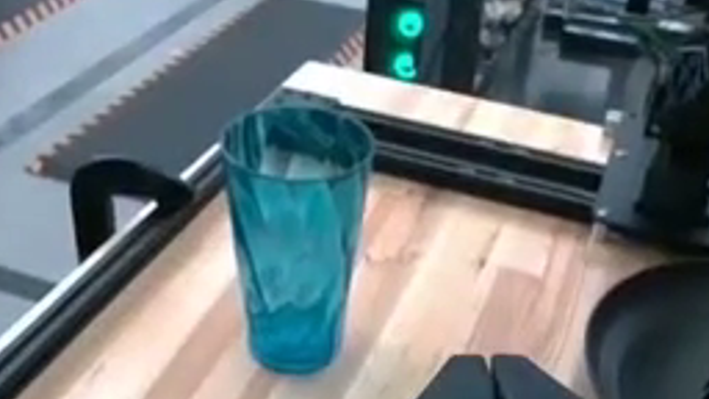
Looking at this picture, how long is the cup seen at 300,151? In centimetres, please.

I'd guess 17.4 centimetres.

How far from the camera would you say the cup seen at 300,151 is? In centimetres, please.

I'd estimate 58.4 centimetres.

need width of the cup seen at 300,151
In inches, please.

3.0 inches or so.

